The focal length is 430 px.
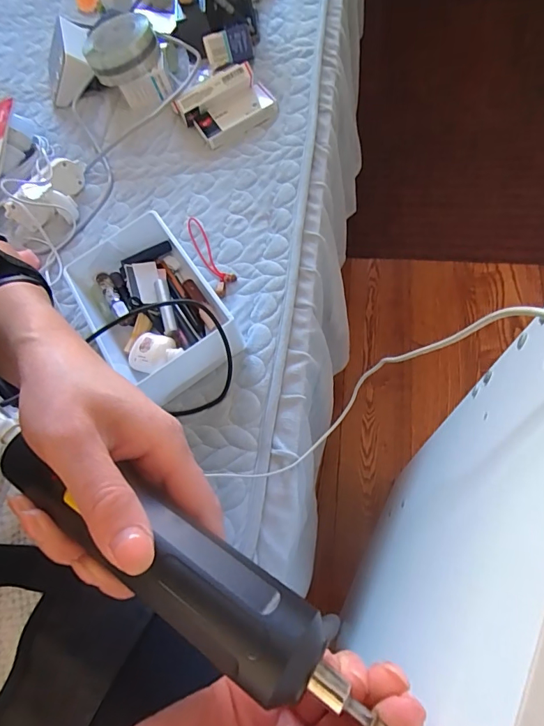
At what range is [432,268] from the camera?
106.6 cm

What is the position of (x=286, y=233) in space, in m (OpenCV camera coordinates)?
(0.019, -0.173, 0.579)

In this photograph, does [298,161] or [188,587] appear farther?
[298,161]

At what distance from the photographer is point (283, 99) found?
26.99 inches

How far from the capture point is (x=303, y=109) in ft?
2.19

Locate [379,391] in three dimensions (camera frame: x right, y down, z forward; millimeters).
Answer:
(232, 62, 938)

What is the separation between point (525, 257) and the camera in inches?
41.74

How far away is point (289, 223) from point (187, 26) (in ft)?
1.49

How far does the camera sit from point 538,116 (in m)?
1.30

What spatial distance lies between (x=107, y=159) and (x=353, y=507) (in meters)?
0.79

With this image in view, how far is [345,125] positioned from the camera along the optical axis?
81.8cm

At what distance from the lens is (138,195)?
2.261ft

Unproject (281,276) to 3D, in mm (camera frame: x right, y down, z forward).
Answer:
(12, -111, 553)

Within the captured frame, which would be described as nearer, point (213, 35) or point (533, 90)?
point (213, 35)

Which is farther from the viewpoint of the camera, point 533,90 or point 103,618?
point 533,90

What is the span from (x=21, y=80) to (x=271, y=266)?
0.74 m

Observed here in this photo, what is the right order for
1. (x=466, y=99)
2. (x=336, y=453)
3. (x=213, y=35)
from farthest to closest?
(x=466, y=99)
(x=336, y=453)
(x=213, y=35)

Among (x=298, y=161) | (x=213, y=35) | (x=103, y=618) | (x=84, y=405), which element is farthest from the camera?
(x=213, y=35)

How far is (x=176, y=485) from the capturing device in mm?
193

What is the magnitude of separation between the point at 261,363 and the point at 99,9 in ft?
2.98

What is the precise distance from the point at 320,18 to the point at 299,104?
20.4cm

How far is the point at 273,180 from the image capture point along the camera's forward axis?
24.59 inches

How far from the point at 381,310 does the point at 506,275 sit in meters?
0.31
